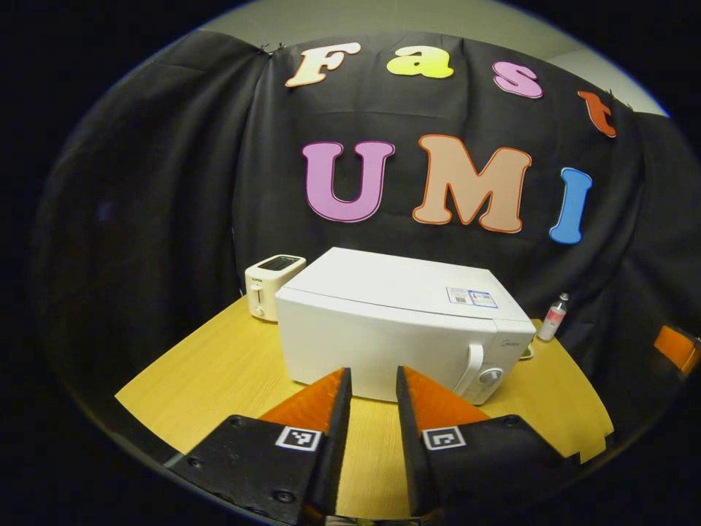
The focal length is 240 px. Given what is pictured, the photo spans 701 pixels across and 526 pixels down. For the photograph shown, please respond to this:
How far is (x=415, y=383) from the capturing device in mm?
120

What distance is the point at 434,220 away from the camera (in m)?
0.645

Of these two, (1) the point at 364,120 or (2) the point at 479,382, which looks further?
(1) the point at 364,120

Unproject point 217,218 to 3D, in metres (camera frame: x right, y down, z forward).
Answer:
(-0.514, -0.196, 0.784)

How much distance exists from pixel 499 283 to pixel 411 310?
0.797 feet

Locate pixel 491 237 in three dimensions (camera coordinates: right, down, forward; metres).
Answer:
(0.418, -0.091, 0.600)

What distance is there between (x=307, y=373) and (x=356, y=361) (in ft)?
0.384

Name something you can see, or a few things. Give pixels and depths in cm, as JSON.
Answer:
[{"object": "microwave oven", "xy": [402, 321], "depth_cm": 28.9}, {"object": "white curved handle", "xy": [471, 370], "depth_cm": 25.8}, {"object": "worktop", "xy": [228, 372], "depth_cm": 41.2}]

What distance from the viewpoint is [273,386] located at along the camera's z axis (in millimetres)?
400

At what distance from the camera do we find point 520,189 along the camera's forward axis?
519 millimetres

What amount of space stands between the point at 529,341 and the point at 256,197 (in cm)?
93.7

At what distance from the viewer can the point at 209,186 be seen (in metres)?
0.707

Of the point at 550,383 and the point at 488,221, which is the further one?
the point at 488,221

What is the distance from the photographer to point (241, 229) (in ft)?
2.770

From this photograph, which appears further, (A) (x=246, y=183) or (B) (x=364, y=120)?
(A) (x=246, y=183)

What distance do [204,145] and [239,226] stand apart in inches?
15.65

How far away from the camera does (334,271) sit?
16.75 inches

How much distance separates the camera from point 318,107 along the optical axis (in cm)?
67.3
